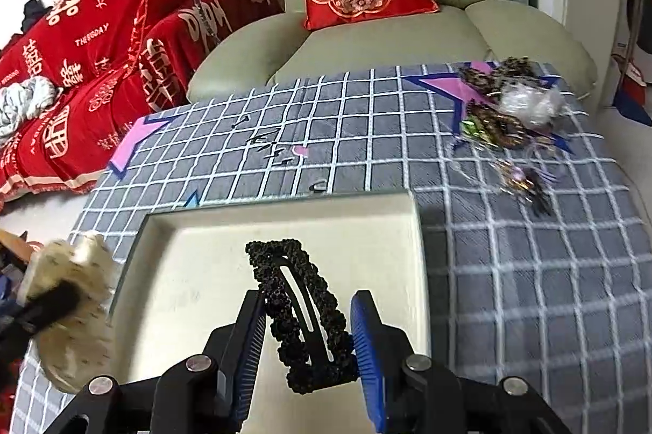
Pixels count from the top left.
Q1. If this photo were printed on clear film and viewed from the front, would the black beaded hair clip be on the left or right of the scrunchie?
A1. right

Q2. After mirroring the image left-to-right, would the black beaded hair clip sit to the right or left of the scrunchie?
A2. left

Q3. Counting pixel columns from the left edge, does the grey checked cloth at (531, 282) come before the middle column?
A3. no

